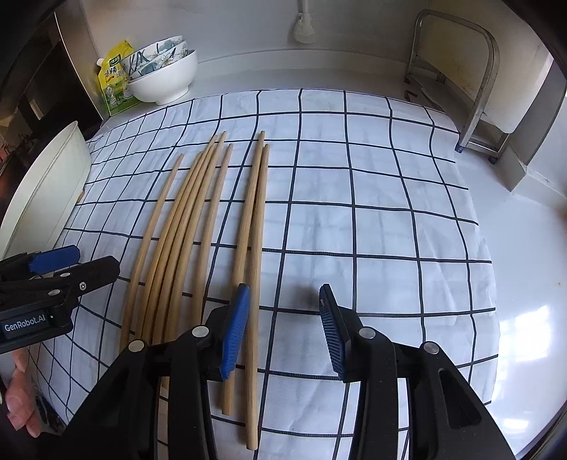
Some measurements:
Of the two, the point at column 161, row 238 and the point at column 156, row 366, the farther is the point at column 161, row 238.
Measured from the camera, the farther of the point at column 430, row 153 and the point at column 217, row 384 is the point at column 430, row 153.
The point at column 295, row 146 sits 194 millimeters from the camera.
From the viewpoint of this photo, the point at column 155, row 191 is 184 millimeters away.
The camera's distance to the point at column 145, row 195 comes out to 183 millimeters.
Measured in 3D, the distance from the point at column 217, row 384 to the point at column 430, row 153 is 276 millimeters.
